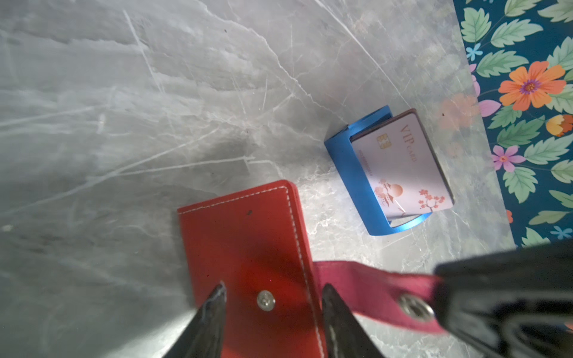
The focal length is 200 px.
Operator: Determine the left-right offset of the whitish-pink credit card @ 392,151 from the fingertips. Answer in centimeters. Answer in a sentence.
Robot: My estimate is 10.0 cm to the right.
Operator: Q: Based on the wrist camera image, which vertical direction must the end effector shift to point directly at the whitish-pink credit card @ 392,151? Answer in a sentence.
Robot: Head up to aim at the whitish-pink credit card @ 392,151.
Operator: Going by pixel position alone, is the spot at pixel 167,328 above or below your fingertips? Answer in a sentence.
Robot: In the picture, the spot at pixel 167,328 is below the fingertips.
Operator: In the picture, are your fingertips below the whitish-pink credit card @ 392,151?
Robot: Yes.
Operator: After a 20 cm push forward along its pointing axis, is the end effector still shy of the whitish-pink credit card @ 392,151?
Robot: No.
